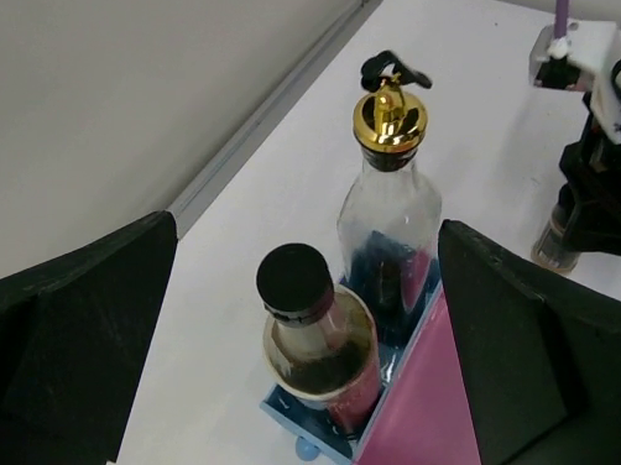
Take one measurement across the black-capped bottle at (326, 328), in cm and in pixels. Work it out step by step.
Actual size: about 6.1 cm
Opposite edges: (275, 374), (361, 299)
Size in pixels = sqrt((361 - 275)^2 + (374 - 299)^2) = 114 px
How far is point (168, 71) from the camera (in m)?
0.481
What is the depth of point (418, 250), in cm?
29.3
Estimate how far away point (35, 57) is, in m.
0.356
